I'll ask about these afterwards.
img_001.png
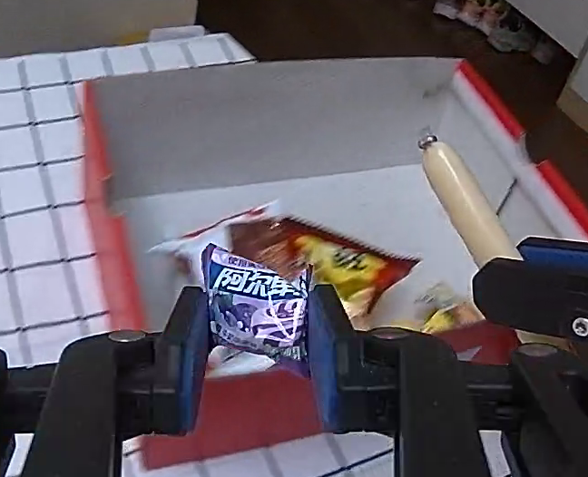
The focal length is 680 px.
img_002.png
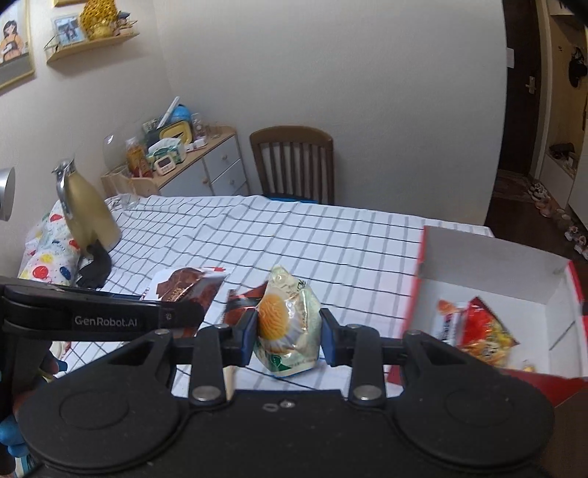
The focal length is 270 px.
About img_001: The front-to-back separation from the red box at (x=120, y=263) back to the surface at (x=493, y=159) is 14.7 centimetres.
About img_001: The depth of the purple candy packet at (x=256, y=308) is 14.2 centimetres.
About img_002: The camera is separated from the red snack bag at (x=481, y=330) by 25.8 centimetres.
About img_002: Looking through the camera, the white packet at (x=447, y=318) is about 30.2 centimetres away.
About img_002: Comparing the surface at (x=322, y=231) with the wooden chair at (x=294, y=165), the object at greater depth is the wooden chair at (x=294, y=165).
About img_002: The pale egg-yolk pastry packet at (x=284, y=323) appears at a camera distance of 11.9 centimetres.
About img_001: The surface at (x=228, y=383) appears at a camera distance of 27.6 centimetres.
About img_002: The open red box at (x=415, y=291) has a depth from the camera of 28.0 centimetres.
